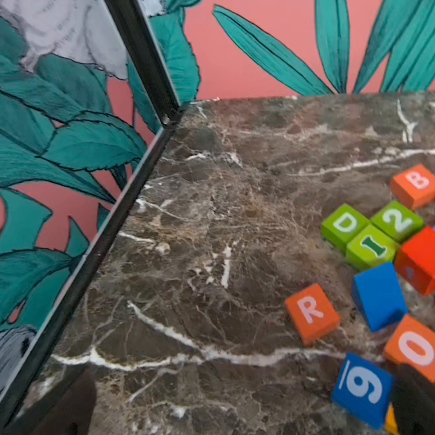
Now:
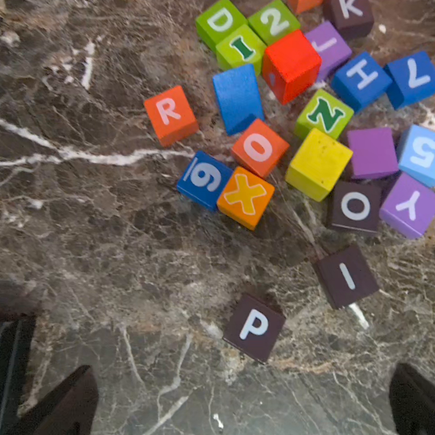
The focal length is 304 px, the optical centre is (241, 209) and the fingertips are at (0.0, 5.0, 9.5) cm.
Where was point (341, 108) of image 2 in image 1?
out of view
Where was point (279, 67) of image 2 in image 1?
[421, 264]
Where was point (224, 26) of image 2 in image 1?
[349, 227]
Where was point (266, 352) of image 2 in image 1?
out of view
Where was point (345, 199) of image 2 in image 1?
out of view
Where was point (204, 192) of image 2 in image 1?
[366, 404]
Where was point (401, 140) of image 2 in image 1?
out of view
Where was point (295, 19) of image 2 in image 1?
[416, 216]
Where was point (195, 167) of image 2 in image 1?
[349, 372]
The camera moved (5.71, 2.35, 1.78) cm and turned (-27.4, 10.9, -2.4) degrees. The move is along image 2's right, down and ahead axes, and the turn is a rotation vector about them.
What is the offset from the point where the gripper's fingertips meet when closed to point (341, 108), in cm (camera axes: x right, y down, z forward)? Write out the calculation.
Match in image 1: out of view, so can't triangulate
Depth ~ 20.6 cm
Right of the camera ~ 6.8 cm
Down from the camera ~ -6.4 cm
Offset = (right, down, depth) - fingertips = (6.8, -6.4, 20.6) - (0.0, 5.0, 9.5) = (6.8, -11.4, 11.1) cm
Between the fingers? no
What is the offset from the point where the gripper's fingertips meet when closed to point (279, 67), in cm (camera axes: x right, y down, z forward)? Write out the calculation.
Match in image 1: (421, 264)
Lens distortion: small
Without the rotation = (421, 264) rotated by (27.4, -10.9, 2.4) degrees = (353, 123)
Parallax in x = 353 - 279 = 74 px
Pixels from centre = 353 - 241 = 112 px
Depth = (focal length * move right - pixels from centre * move ahead) / parallax = (304 * 5.71 - 112 * 1.78) / 74 = (1735.84 - 199.36) / 74 = 1536.48 / 74 = 20.8 cm
Right of the camera ~ 2.6 cm
Down from the camera ~ -9.1 cm
Offset = (right, down, depth) - fingertips = (2.6, -9.1, 20.8) - (0.0, 5.0, 9.5) = (2.6, -14.1, 11.3) cm
Between the fingers? no
